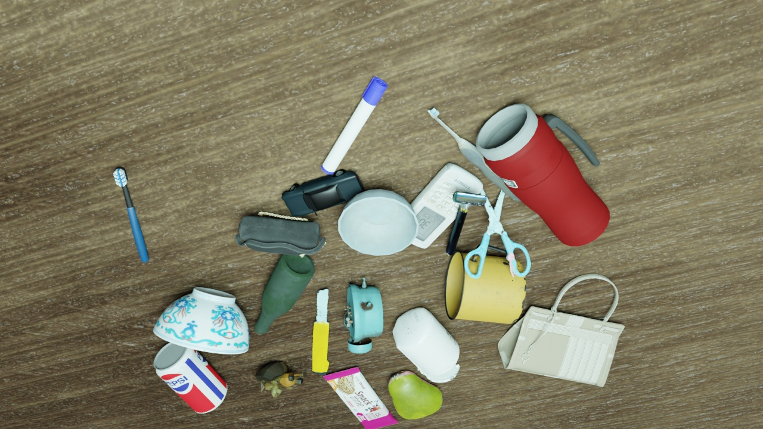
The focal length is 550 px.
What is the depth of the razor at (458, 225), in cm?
74.6
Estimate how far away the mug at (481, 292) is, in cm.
79.2
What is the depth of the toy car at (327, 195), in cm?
73.9
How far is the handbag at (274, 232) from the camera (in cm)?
77.0
